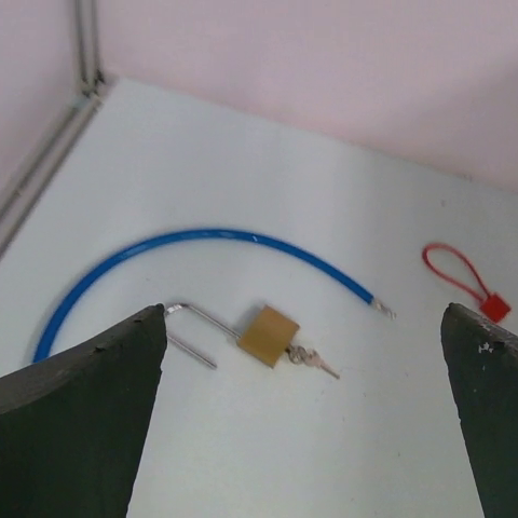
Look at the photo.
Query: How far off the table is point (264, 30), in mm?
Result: 126 mm
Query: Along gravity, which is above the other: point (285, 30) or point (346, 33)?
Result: Point (346, 33)
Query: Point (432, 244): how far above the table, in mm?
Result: 0 mm
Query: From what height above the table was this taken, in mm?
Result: 440 mm
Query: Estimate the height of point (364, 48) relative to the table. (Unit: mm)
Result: 146 mm
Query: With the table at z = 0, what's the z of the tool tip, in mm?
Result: 315 mm
